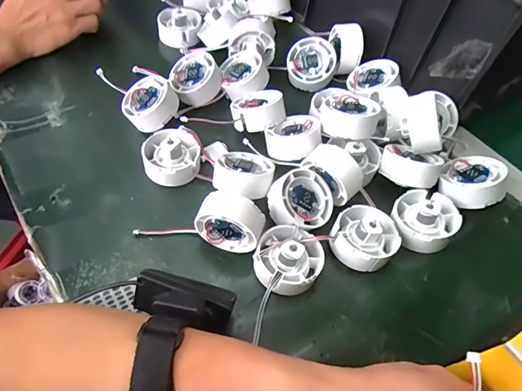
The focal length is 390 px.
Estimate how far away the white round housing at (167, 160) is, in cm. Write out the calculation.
Edges: (141, 156), (201, 156)
Real size ≈ 5.8 cm
Size in the image = 201 - 141 = 60 px
Depth = focal length · real size / size in the image = 390 · 5.8 / 60 = 37.7 cm
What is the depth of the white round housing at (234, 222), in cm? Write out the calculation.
Edges: (199, 208), (261, 235)
Real size ≈ 5.5 cm
Size in the image = √((261 - 199)² + (235 - 208)²) = 68 px
Depth = focal length · real size / size in the image = 390 · 5.5 / 68 = 31.5 cm
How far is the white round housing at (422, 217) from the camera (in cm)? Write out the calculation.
Edges: (390, 215), (462, 216)
Real size ≈ 6.4 cm
Size in the image = √((462 - 390)² + (216 - 215)²) = 72 px
Depth = focal length · real size / size in the image = 390 · 6.4 / 72 = 34.7 cm
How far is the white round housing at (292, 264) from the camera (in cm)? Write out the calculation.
Edges: (252, 260), (324, 260)
Real size ≈ 5.9 cm
Size in the image = 324 - 252 = 72 px
Depth = focal length · real size / size in the image = 390 · 5.9 / 72 = 32.0 cm
